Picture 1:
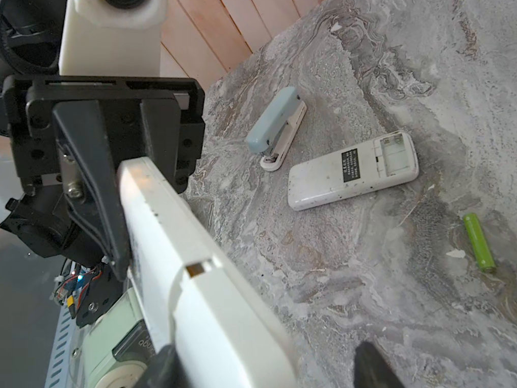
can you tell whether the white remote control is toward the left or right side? Right.
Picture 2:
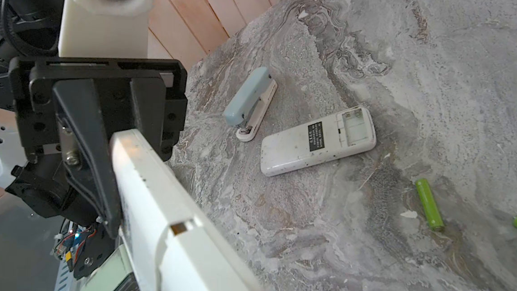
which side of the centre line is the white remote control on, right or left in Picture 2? Right.
